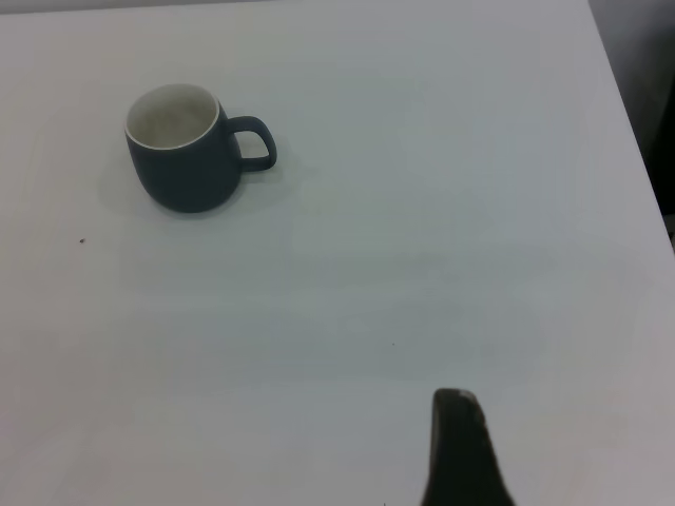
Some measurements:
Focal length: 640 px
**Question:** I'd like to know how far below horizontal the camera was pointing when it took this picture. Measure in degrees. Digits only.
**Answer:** 57

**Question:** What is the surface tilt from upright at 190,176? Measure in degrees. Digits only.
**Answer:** 1

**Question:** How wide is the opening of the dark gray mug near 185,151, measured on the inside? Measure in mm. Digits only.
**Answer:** 74

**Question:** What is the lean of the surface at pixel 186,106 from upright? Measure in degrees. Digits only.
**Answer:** 36

